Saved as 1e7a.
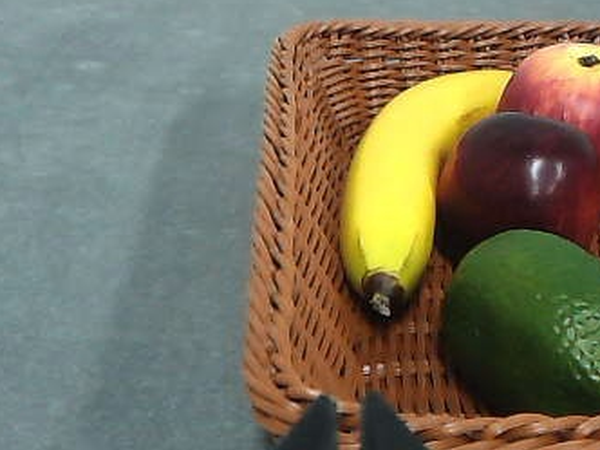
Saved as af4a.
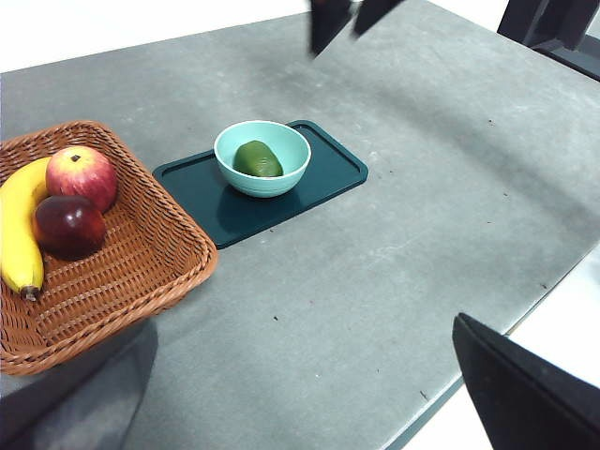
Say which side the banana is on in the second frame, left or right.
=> Left.
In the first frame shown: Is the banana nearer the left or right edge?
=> Right.
